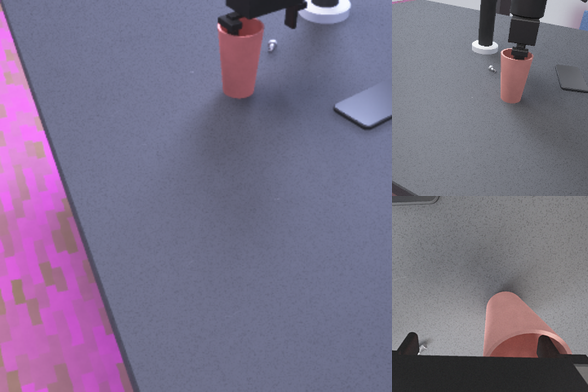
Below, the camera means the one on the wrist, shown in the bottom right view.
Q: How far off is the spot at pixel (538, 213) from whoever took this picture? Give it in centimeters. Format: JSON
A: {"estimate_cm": 20.2}
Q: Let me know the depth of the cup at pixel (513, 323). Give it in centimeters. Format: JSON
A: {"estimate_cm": 13.9}
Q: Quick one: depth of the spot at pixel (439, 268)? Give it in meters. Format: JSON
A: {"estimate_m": 0.213}
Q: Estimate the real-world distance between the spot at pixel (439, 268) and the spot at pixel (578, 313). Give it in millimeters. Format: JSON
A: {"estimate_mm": 189}
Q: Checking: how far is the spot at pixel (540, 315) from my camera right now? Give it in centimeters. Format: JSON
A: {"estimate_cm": 24.6}
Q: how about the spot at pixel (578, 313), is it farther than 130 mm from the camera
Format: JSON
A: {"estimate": true}
